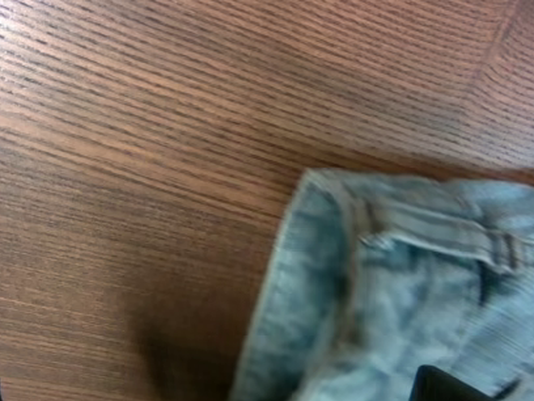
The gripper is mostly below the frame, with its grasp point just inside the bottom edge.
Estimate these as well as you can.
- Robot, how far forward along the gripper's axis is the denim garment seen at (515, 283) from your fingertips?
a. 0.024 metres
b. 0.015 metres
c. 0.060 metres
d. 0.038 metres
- c
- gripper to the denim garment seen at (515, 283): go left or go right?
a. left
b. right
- b
